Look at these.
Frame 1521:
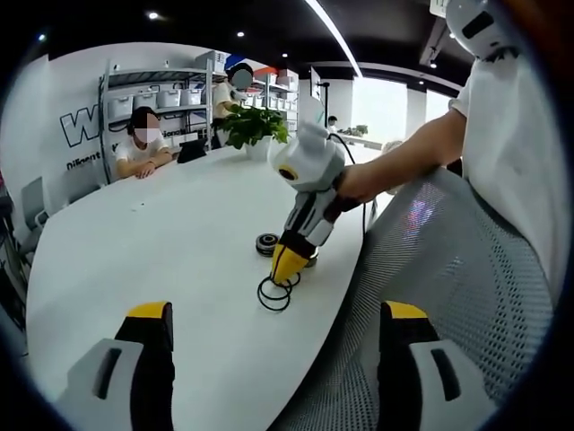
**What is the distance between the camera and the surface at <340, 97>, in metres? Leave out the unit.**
4.76

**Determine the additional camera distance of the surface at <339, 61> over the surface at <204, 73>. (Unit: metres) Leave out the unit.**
1.64

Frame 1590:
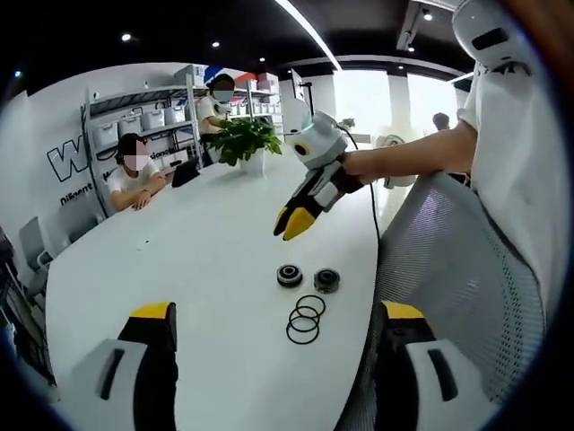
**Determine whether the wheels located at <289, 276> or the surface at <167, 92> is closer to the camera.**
wheels located at <289, 276>

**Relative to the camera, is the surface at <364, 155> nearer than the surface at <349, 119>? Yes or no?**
Yes.

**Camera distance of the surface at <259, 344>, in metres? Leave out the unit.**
0.21

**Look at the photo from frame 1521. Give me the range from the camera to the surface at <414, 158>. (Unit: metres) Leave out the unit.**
0.23

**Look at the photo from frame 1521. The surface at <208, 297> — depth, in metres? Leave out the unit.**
0.22

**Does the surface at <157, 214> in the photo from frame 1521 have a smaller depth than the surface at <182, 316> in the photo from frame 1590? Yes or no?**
No.

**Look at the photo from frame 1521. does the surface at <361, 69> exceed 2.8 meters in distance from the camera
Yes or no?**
Yes.

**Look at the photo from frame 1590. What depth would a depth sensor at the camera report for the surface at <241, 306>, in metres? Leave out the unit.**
0.27

